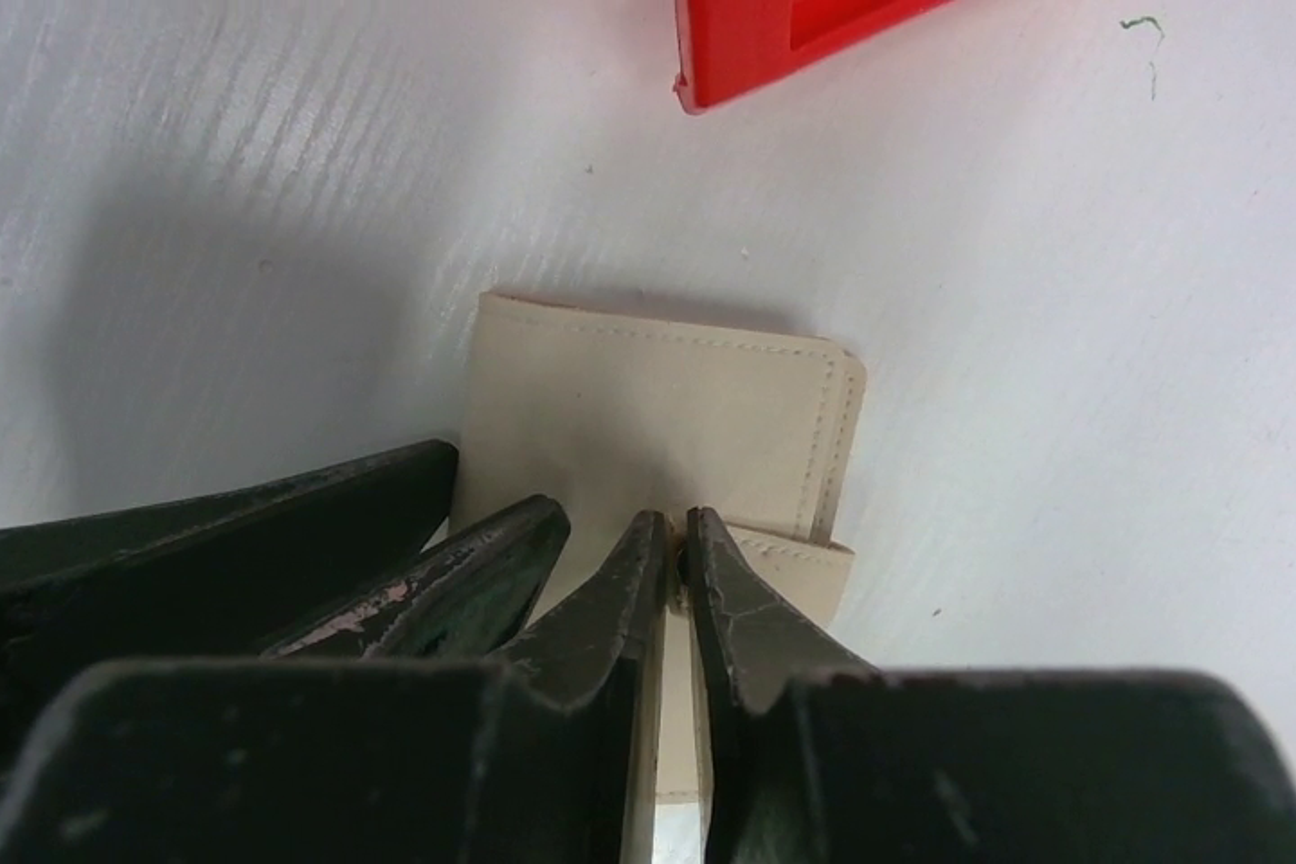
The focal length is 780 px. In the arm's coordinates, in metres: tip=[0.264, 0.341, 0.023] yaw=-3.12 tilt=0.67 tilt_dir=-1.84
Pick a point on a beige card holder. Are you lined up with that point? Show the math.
Beige card holder: at (634, 413)
Spot straight below the gripper: (656, 496)
Error right in the image ≈ -0.006 m
Error up in the image ≈ 0.020 m
Image right, in the arm's axes = (cos(yaw), sin(yaw)) = (cos(-3.12), sin(-3.12)) = (-1.000, -0.022)
Image up, in the arm's axes = (-sin(yaw), cos(yaw)) = (0.022, -1.000)
Move = error right × image right + error up × image up = -0.006 × (-1.000, -0.022) + 0.020 × (0.022, -1.000) = (0.006, -0.020) m
Target = tip + move = (0.264, 0.341) + (0.006, -0.020) = (0.270, 0.321) m
Distance to move = √(0.006² + (-0.020)²) = 0.021 m
Lined up (within 0.02 m)? 0.021 ≥ 0.02, so no
